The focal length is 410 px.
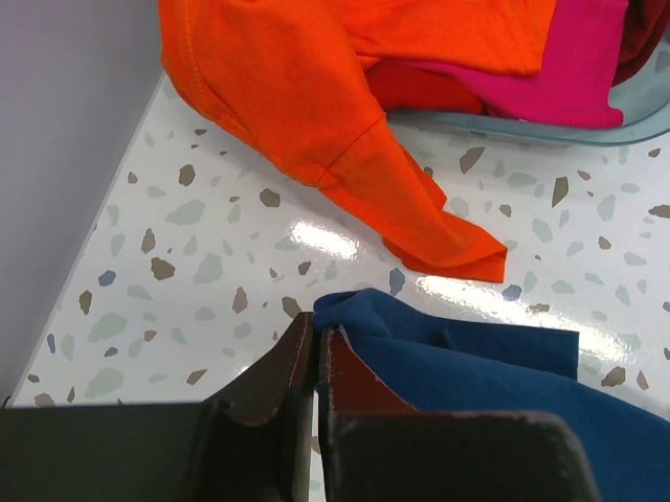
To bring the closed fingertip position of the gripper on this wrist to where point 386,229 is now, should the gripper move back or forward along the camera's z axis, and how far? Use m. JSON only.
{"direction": "forward", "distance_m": 0.124}

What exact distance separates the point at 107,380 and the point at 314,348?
293 millimetres

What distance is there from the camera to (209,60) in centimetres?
24.9

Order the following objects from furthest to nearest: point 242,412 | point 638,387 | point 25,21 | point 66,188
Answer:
1. point 66,188
2. point 638,387
3. point 25,21
4. point 242,412

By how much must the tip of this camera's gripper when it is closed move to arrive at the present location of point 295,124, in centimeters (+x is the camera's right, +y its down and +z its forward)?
(-2.0, -10.4, 10.1)

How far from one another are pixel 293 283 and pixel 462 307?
133 millimetres

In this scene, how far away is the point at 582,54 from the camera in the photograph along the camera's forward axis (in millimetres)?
284

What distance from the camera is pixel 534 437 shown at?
1.26 inches

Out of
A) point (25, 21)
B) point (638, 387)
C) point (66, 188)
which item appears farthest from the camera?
point (66, 188)

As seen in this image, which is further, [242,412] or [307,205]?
[307,205]

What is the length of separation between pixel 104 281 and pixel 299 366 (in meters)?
0.309

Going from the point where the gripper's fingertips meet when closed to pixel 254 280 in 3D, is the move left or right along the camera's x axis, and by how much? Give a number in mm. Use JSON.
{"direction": "left", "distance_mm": 62}

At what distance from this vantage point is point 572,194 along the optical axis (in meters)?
0.320

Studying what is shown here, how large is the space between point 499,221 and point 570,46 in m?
0.130

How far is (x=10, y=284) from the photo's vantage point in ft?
1.034

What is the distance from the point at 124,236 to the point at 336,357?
30.6 centimetres

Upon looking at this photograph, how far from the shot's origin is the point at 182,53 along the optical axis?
254mm

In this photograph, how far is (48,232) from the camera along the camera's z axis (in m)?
0.325

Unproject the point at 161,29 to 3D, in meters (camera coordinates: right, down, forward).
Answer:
(-0.115, -0.143, 0.257)

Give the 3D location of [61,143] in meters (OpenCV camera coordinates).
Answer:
(-0.215, -0.085, 0.310)

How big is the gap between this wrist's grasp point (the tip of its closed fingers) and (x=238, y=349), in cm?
19.6

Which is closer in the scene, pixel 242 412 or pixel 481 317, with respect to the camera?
pixel 242 412

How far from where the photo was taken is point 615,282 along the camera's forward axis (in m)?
0.309

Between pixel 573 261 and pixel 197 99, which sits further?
pixel 573 261

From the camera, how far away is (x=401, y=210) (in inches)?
10.05

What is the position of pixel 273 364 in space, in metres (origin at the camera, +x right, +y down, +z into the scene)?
(-0.016, 0.026, 0.095)

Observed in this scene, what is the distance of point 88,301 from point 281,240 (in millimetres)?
170
